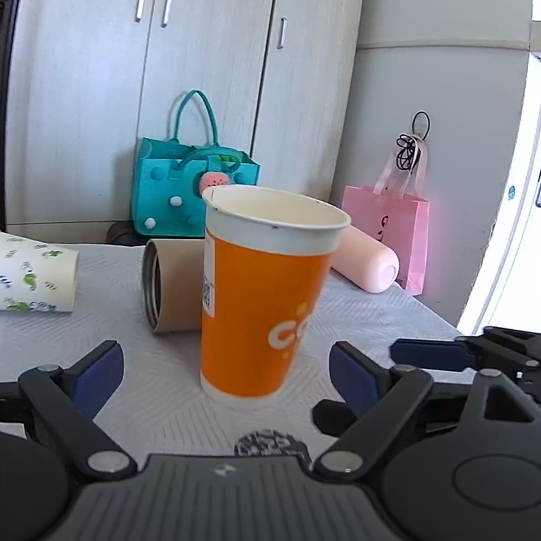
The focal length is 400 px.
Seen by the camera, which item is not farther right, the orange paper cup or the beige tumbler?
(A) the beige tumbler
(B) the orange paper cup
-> A
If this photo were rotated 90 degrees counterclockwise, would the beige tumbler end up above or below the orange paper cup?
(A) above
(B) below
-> B
